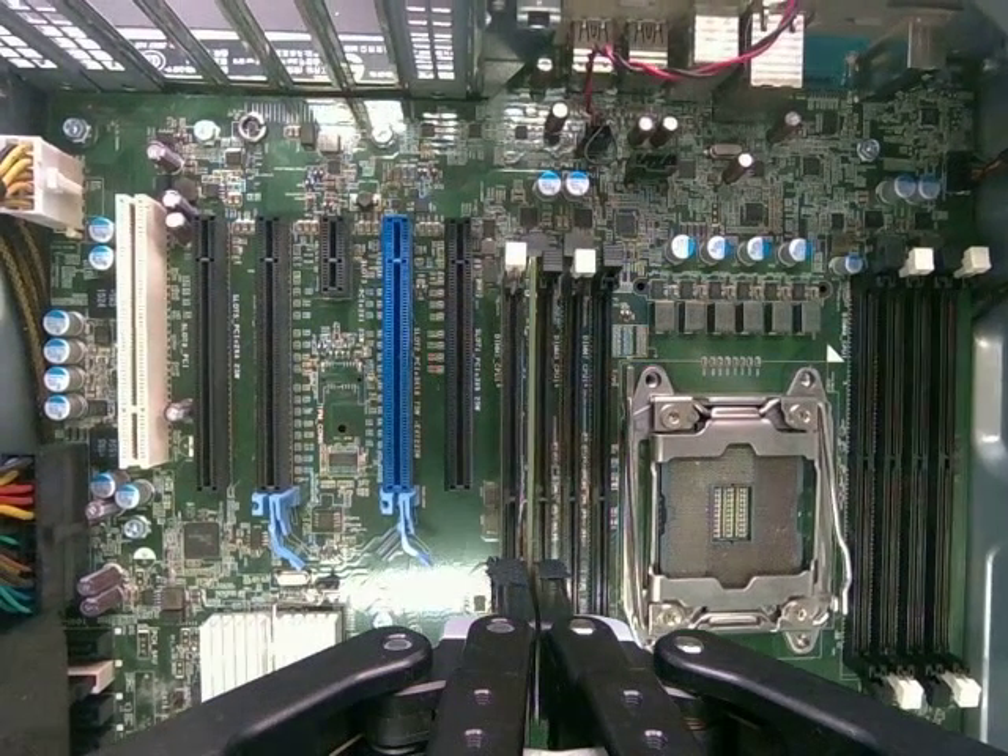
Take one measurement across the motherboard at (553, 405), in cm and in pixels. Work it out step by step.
Real size ≈ 31.6 cm
Endpoints: (48, 413), (967, 399)
Apparent size = √((967 - 48)² + (413 - 399)²) = 919 px
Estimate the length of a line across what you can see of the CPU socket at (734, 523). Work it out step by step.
Real size ≈ 8.3 cm
Endpoints: (734, 630), (736, 395)
Apparent size = √((736 - 734)² + (630 - 395)²) = 235 px
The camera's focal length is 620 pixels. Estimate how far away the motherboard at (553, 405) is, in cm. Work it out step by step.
Depth = focal length · real size / apparent size = 620 · 31.6 / 919 = 21.3 cm
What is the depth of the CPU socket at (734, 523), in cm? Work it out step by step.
Depth = focal length · real size / apparent size = 620 · 8.3 / 235 = 21.9 cm
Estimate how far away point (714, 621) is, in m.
0.216
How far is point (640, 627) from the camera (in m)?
0.216
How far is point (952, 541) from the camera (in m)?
0.224
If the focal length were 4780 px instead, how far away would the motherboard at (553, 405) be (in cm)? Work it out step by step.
Depth = focal length · real size / apparent size = 4780 · 31.6 / 919 = 164.4 cm
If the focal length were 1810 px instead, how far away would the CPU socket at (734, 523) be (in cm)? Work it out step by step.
Depth = focal length · real size / apparent size = 1810 · 8.3 / 235 = 63.9 cm
